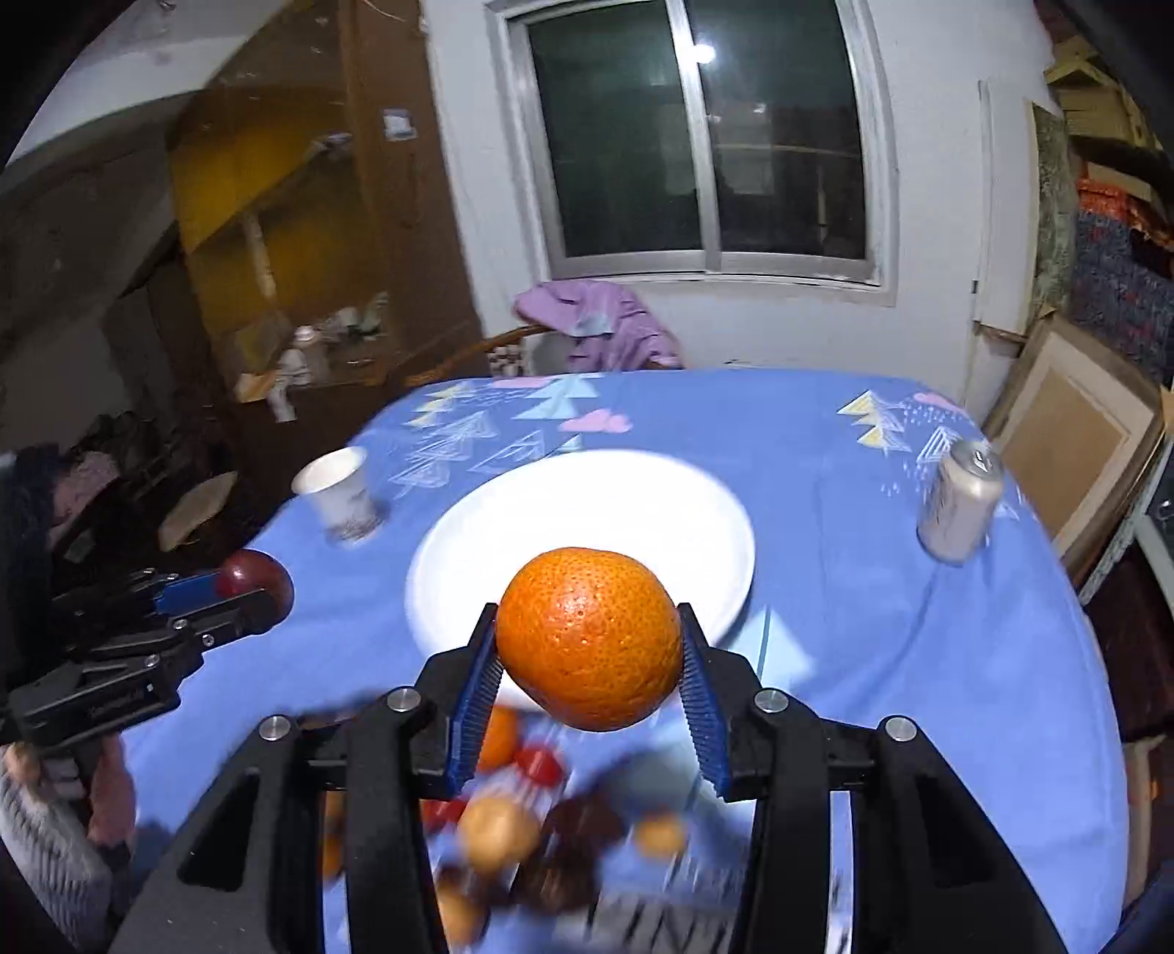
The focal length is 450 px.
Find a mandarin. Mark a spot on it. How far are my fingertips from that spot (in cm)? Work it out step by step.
Where the fingertips would meet: at (594, 625), depth ≈ 12.9 cm
Mandarin: at (588, 630), depth ≈ 9.1 cm
Ahead = object depth - fingertip depth = 9.1 - 12.9 = -3.8 cm
Right of the fingertips ≈ -0.1 cm
Down from the fingertips ≈ -1.0 cm
Total distance = sqrt(ahead^2 + right^2 + down^2) = sqrt((-3.8)^2 + (-0.1)^2 + (-1.0)^2) = 3.9 cm
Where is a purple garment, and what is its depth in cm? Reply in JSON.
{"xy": [609, 323], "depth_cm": 107.1}
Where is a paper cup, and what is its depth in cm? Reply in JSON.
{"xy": [344, 511], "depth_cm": 39.3}
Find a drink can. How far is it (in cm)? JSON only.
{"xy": [968, 488], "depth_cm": 25.0}
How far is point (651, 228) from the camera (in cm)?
128.0
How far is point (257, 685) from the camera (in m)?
0.286
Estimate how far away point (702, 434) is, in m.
0.487
